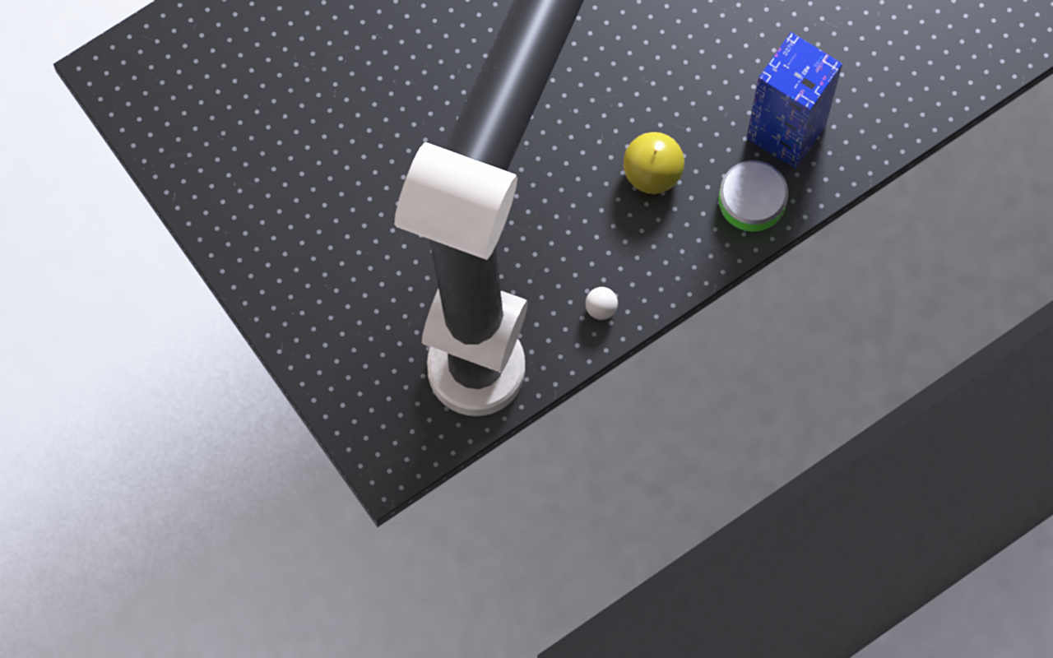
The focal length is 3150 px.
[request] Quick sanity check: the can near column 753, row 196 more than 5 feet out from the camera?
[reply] Yep
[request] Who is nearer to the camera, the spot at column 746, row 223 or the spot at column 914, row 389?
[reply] That would be the spot at column 746, row 223.
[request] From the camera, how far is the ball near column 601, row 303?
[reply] Depth: 12.7 feet.
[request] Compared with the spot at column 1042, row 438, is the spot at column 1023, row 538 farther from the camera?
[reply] Yep
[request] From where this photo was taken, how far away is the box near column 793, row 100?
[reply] The box near column 793, row 100 sits about 12.4 feet away.
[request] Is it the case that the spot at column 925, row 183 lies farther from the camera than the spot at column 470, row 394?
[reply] Yep
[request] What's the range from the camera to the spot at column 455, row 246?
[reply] Somewhere near 10.5 feet.
